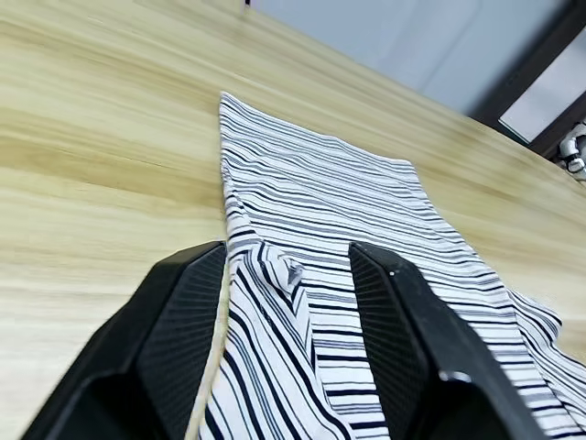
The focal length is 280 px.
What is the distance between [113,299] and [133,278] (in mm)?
15

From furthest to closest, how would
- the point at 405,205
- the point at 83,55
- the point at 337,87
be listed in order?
1. the point at 337,87
2. the point at 405,205
3. the point at 83,55

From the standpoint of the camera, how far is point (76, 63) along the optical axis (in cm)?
25.4

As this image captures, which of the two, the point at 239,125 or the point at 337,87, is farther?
the point at 337,87

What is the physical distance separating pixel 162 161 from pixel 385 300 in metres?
0.22

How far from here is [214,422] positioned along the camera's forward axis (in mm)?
127

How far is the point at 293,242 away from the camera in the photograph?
225mm

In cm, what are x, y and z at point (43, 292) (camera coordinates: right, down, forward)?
(-12.2, 2.8, 13.3)

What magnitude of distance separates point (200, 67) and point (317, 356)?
0.36m

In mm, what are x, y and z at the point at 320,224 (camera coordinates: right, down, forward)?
(23, -10, 254)

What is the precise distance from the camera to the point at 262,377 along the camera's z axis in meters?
0.15

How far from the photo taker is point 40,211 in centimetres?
15.8

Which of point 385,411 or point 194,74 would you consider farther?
point 194,74

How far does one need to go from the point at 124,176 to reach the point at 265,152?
0.14 meters

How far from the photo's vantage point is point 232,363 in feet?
0.48

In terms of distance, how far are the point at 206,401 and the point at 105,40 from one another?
369 mm

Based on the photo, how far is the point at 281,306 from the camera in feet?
0.59

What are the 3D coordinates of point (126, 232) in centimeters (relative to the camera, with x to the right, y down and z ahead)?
(-10.5, -0.2, 17.3)

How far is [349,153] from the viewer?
0.38 m

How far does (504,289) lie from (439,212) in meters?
0.12

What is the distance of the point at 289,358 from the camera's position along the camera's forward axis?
0.531 feet

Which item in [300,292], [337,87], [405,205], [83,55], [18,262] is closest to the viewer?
[18,262]

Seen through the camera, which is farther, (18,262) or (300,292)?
(300,292)
